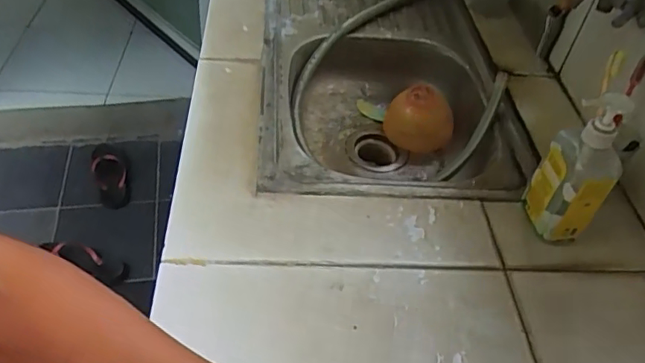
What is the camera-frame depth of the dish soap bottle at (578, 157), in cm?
63.6
